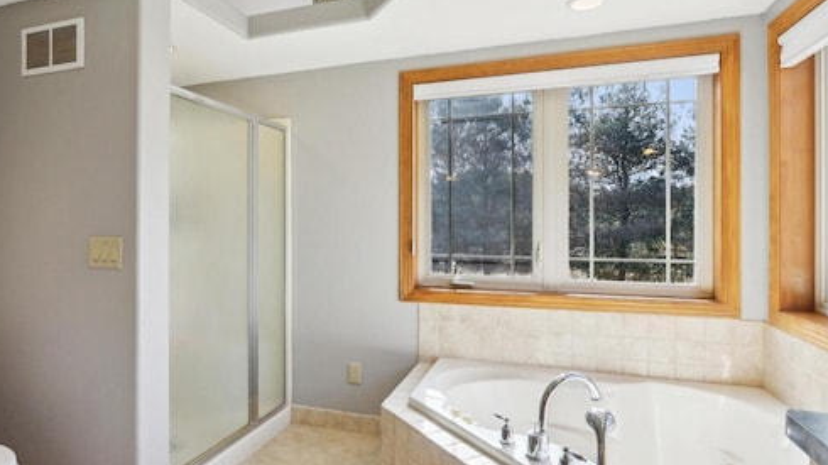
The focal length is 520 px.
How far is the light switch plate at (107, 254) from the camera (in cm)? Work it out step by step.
Endpoints: (88, 252), (123, 252)
Physical size ~ 13.5 cm
Size in the image = 123 - 88 = 35 px
Distance = focal length * physical size / size in the image = 520 * 13.5 / 35 = 200.6 cm
